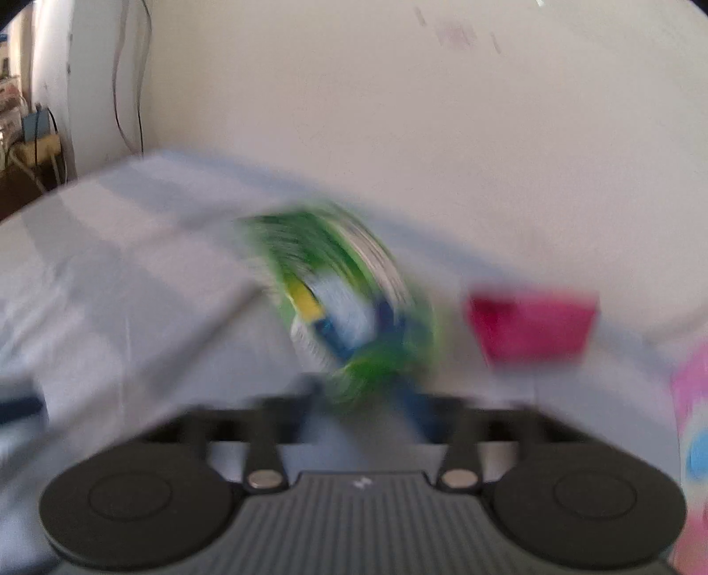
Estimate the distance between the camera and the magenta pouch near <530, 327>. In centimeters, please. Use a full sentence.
Along the camera's viewing axis, the magenta pouch near <530, 327> is 19.5 cm out.
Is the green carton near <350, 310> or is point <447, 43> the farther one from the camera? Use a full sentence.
Between the green carton near <350, 310> and point <447, 43>, the one lying at greater depth is point <447, 43>.
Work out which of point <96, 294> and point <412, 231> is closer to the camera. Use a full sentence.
Of point <96, 294> and point <412, 231>, nearest the camera position is point <96, 294>.
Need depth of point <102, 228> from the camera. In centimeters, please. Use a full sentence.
From the lens, point <102, 228> is about 24.2 cm away.
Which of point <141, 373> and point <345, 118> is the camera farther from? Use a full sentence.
From the camera's viewpoint, the farther of point <141, 373> and point <345, 118> is point <345, 118>.
